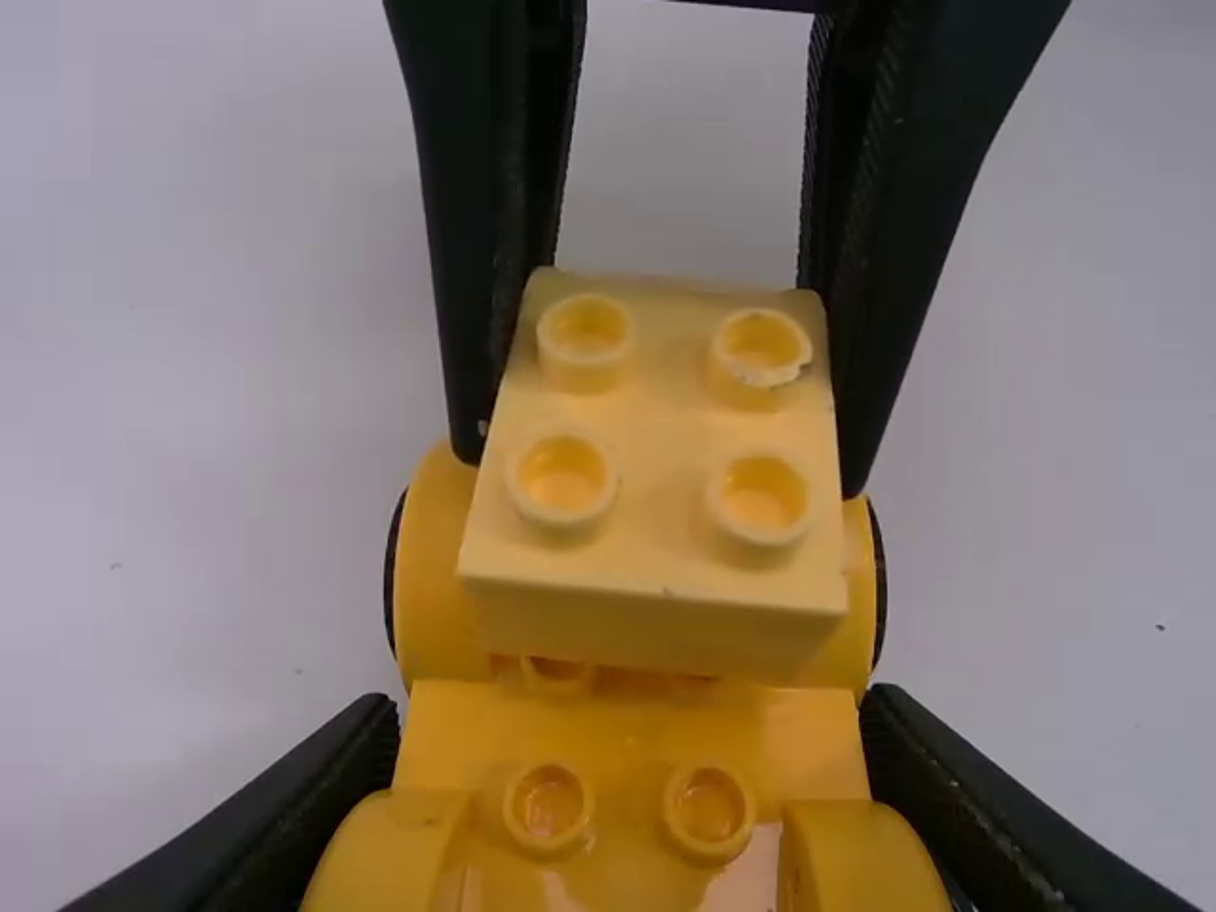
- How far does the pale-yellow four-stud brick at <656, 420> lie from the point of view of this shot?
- 0.073 m
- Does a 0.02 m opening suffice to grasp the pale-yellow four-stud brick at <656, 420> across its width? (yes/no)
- No
